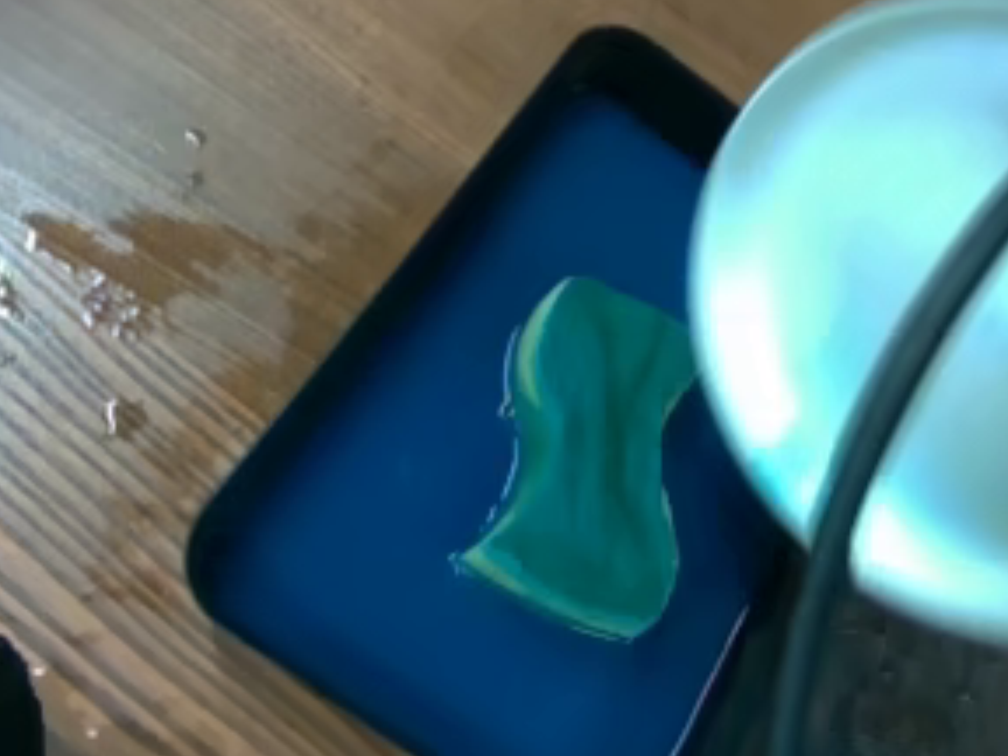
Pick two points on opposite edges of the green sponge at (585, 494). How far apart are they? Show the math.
Physical span ≈ 11.5 cm
Edge pixels: (552, 616), (638, 302)
Apparent span = √((638 - 552)² + (616 - 302)²) = 326 px
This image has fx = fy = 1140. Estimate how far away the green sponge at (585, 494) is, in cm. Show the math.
Distance from the camera = focal length · physical span / apparent span = 1140 · 11.5 / 326 = 40.2 cm
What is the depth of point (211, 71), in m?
0.426
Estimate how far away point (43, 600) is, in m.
0.348
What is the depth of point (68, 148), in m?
0.397
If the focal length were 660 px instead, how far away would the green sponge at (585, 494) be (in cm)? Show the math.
Distance from the camera = focal length · physical span / apparent span = 660 · 11.5 / 326 = 23.3 cm
